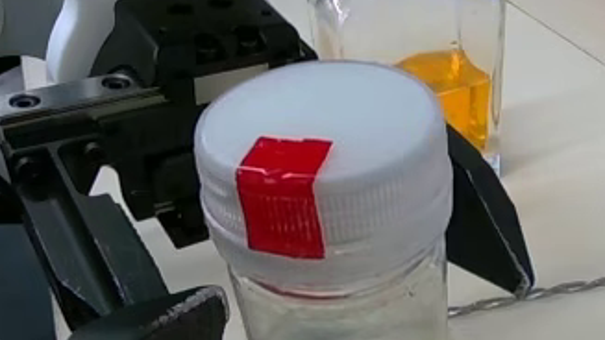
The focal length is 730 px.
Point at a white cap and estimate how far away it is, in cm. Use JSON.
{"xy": [322, 156], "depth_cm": 9.6}
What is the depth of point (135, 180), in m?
0.178
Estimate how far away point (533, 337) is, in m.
0.325
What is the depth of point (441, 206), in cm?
10.7
